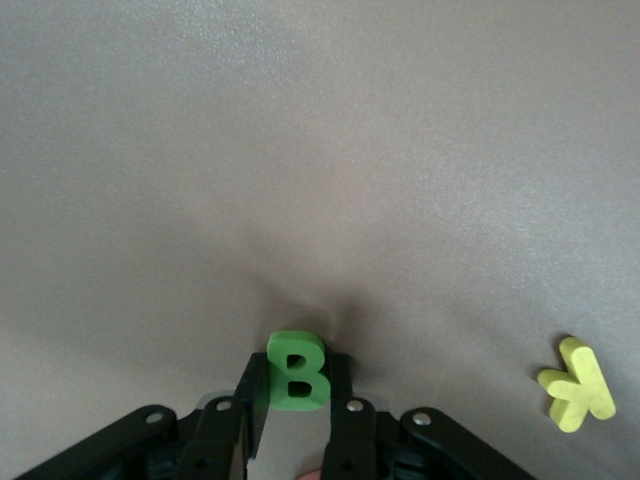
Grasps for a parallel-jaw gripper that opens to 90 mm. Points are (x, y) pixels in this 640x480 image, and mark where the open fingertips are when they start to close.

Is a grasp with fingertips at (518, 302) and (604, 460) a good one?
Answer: Yes

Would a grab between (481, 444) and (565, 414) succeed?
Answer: No

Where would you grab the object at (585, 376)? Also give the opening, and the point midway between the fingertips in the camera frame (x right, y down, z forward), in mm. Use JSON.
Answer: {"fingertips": [[513, 403], [622, 360]], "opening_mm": 44, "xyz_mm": [97, 55, 153]}

